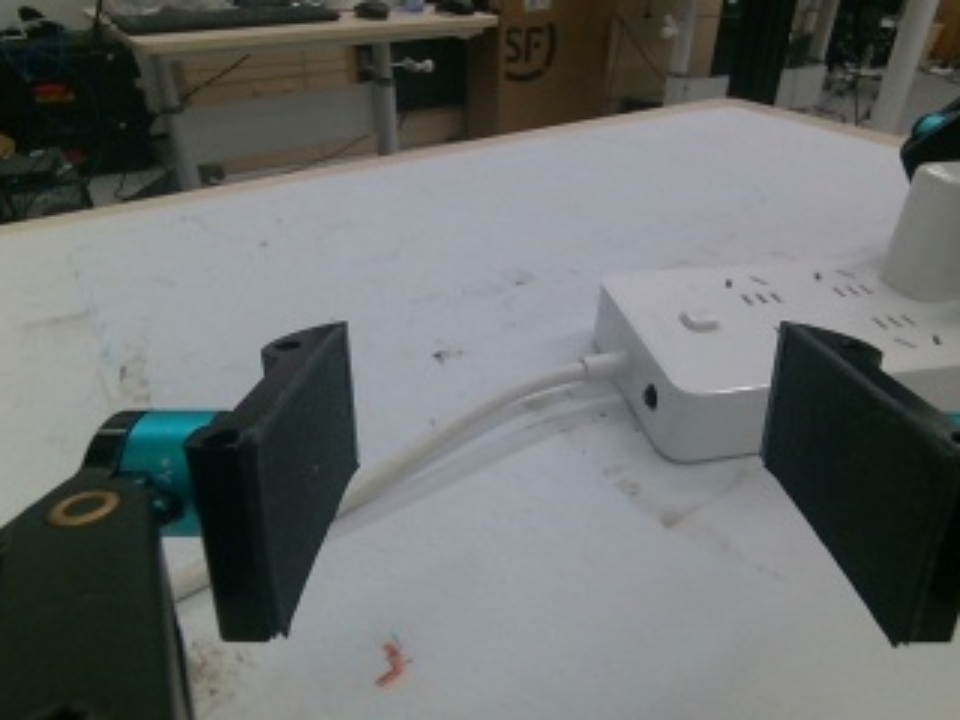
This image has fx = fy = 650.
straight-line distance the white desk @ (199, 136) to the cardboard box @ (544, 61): 53.9 in
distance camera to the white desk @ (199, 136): 66.8 in
